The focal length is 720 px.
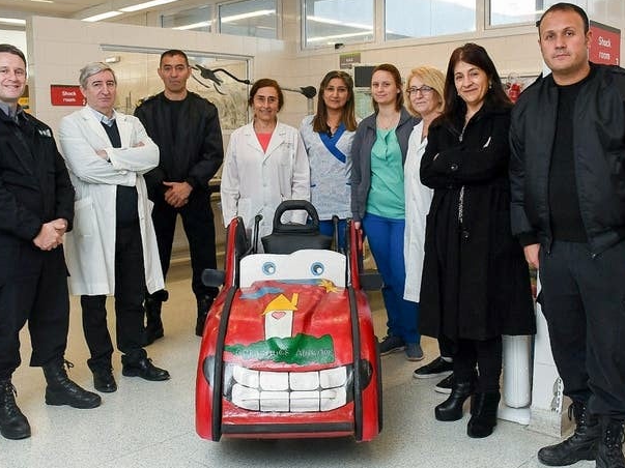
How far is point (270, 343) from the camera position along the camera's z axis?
2515mm

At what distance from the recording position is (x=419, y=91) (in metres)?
3.27

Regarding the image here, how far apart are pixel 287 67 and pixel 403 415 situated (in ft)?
17.3

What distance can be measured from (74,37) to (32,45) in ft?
1.02

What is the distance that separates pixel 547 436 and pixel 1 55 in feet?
8.84

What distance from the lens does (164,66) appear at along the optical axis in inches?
169

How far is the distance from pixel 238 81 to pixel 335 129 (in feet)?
9.11

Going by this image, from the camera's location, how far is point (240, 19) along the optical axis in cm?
933

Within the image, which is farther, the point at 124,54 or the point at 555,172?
the point at 124,54

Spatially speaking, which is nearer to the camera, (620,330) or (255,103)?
(620,330)

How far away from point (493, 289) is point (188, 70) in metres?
2.48

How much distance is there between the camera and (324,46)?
7961 mm

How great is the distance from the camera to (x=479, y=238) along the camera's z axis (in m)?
2.78

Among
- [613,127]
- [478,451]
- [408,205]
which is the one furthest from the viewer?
[408,205]

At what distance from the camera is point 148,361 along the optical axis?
12.2 feet

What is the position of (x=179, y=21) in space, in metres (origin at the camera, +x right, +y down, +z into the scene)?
(-1.86, -2.99, 10.09)

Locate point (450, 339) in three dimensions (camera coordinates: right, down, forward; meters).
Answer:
(0.56, 0.42, 2.91)

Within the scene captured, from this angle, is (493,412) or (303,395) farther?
(493,412)

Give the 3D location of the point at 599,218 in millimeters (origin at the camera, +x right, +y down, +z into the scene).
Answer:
(932, -49, 2347)

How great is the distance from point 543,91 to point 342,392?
126cm

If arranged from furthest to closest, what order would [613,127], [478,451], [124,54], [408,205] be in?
1. [124,54]
2. [408,205]
3. [478,451]
4. [613,127]

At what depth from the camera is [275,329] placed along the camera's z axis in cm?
255

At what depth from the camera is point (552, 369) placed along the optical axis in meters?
2.93
